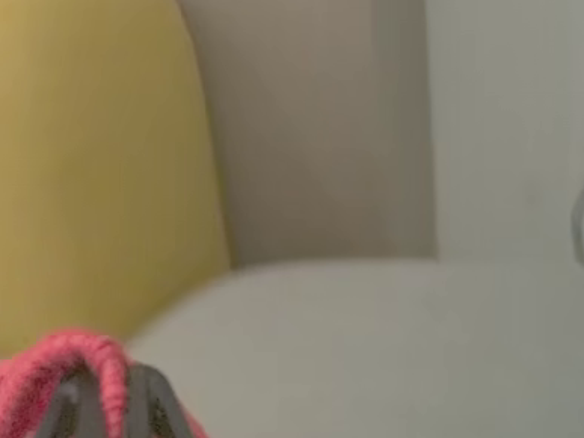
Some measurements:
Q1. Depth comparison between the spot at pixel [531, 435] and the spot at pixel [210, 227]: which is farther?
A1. The spot at pixel [210, 227].

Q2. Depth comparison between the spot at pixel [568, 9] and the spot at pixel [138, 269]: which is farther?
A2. The spot at pixel [568, 9].

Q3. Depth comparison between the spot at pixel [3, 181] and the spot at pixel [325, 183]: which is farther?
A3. The spot at pixel [325, 183].

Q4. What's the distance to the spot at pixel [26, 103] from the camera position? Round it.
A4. 62 centimetres.

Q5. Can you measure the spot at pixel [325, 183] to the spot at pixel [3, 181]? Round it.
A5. 39 centimetres.

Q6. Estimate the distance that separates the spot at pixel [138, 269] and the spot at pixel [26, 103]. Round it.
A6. 19 centimetres.

